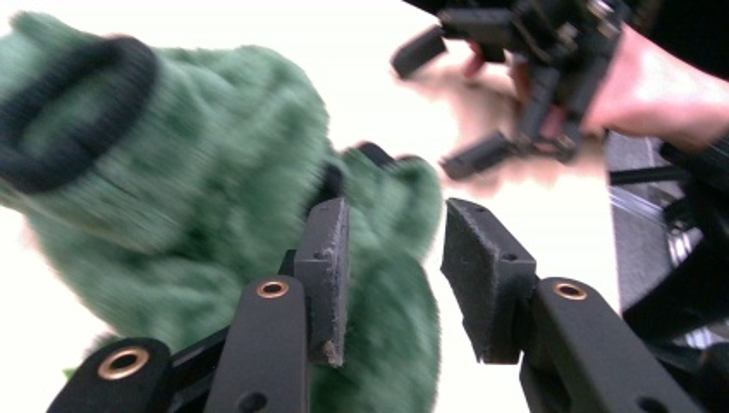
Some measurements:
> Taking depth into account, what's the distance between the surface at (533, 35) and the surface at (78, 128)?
approximately 21.9 cm
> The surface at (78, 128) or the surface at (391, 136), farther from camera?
the surface at (391, 136)
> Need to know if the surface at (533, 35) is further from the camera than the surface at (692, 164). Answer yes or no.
no
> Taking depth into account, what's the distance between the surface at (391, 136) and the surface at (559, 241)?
approximately 12.8 cm
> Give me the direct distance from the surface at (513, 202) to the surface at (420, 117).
approximately 8.7 cm
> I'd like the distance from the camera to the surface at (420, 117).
approximately 26.7 cm
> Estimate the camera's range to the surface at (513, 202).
approximately 24.6 cm
